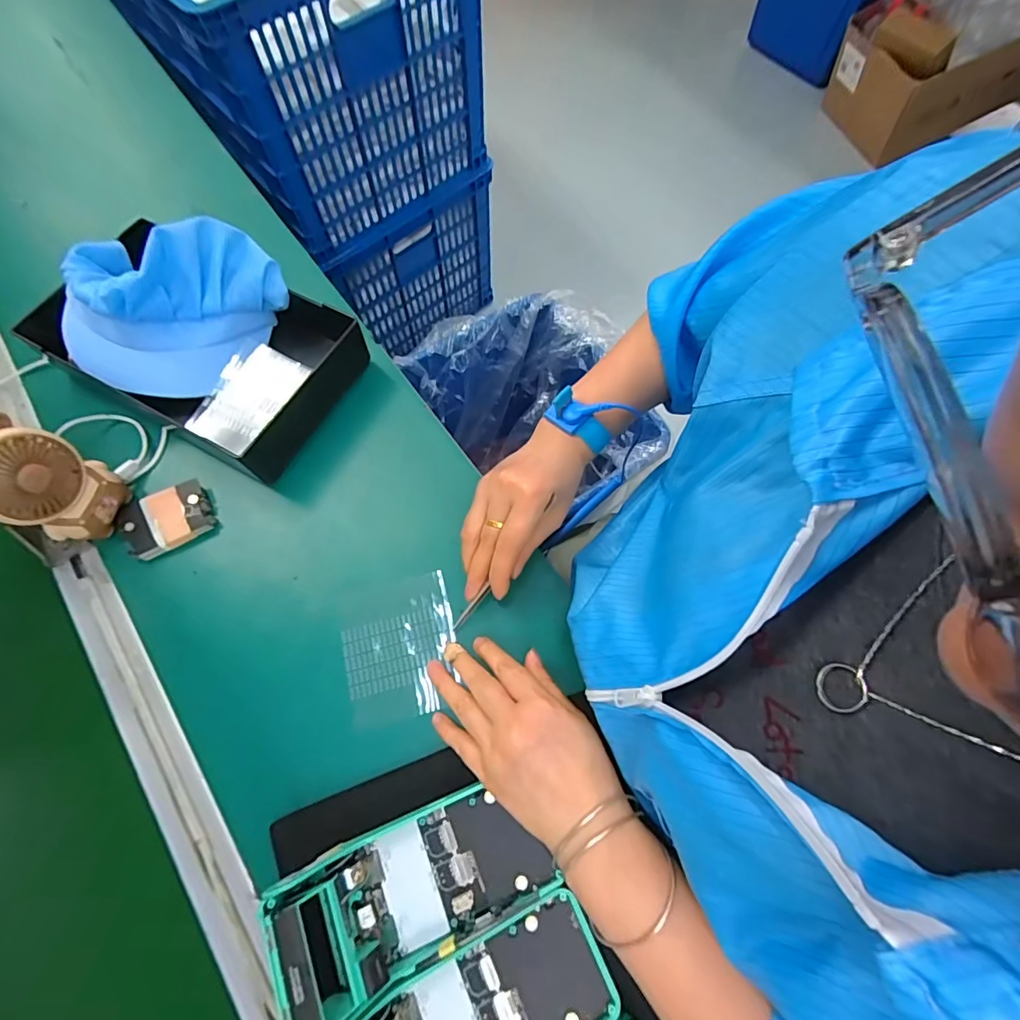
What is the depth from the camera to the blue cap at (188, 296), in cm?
44.0
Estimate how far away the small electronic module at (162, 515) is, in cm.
41.6
